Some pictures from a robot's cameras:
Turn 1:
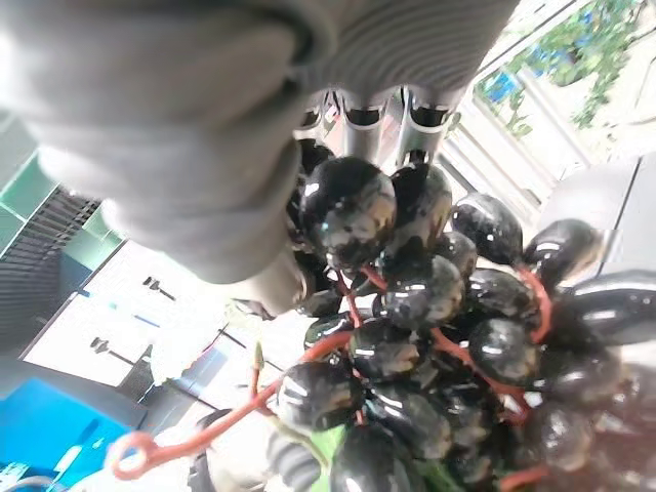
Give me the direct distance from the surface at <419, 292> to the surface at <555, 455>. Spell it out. sixty millimetres
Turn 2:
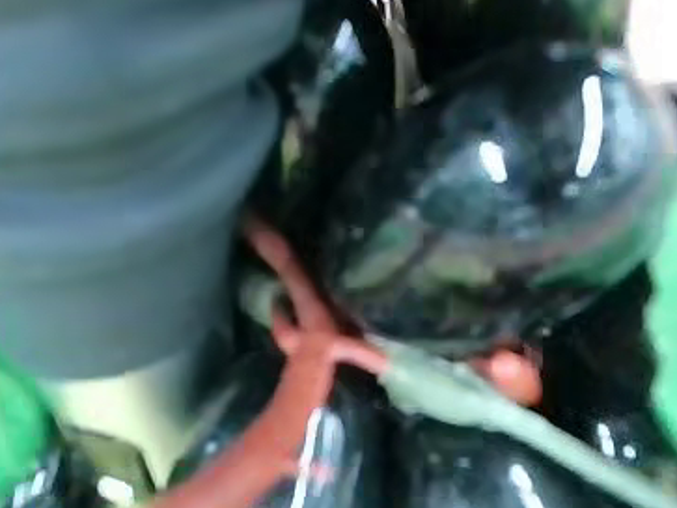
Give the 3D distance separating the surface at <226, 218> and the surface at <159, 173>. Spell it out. ten millimetres
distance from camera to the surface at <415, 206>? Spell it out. fifty-nine millimetres
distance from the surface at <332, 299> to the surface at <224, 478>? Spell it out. twenty-three millimetres
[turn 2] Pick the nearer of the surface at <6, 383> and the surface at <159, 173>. the surface at <159, 173>
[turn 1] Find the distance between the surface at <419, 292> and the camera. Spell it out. ninety millimetres
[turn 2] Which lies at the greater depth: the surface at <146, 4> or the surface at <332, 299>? the surface at <332, 299>
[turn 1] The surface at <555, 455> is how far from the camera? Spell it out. ninety millimetres
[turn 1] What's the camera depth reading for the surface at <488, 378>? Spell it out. ninety-nine millimetres
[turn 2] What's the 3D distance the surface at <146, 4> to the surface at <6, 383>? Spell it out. fifty-six millimetres
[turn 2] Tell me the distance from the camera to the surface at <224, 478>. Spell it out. sixty millimetres
